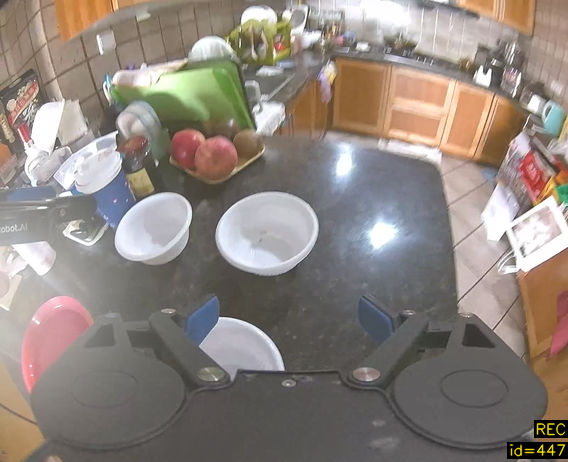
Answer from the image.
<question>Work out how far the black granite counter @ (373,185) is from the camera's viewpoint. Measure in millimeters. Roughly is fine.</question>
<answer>About 462 mm</answer>
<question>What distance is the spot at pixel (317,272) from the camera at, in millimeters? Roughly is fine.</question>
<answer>About 352 mm</answer>
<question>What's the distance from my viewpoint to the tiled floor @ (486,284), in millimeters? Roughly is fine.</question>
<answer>About 1329 mm</answer>
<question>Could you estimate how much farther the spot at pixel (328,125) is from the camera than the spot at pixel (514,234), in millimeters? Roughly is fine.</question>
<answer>About 1419 mm</answer>
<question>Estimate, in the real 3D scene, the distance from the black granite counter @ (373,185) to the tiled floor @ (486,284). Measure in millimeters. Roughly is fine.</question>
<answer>About 1464 mm</answer>
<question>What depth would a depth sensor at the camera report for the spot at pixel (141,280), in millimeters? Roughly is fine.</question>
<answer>About 352 mm</answer>
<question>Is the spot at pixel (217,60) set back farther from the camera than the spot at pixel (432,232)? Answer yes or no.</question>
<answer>Yes</answer>
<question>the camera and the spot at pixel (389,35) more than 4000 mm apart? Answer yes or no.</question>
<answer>No</answer>
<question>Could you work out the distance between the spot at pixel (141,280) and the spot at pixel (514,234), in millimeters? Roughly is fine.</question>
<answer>About 1608 mm</answer>
